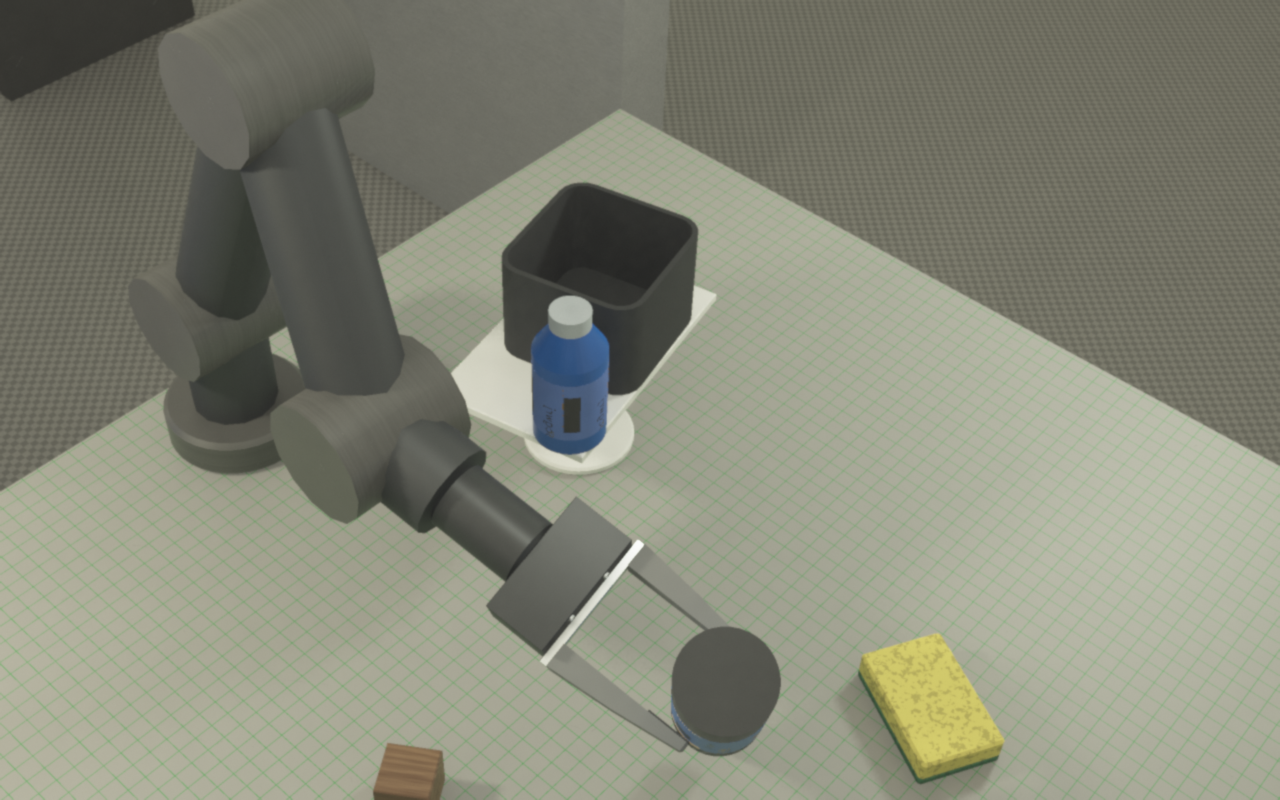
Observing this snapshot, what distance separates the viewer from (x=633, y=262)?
125.9 cm

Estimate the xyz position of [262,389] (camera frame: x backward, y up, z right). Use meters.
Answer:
(-1.246, 0.008, -0.299)

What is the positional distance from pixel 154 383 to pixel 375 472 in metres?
1.506

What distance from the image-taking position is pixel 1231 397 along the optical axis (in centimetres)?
244.4

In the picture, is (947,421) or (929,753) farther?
(947,421)

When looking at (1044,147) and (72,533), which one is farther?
(1044,147)

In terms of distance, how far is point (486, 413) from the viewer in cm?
117.0

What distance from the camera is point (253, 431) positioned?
4.094ft

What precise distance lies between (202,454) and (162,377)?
1207mm

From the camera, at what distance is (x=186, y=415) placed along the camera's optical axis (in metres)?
1.258

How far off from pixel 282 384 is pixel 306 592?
0.635 ft

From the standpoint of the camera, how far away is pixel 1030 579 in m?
1.215

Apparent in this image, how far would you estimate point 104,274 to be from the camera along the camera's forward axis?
2.551 m

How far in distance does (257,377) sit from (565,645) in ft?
1.309

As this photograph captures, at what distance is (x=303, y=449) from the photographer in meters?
1.003

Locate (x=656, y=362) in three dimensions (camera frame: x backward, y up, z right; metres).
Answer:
(-1.209, 0.029, 0.013)

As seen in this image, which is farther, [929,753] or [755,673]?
[929,753]
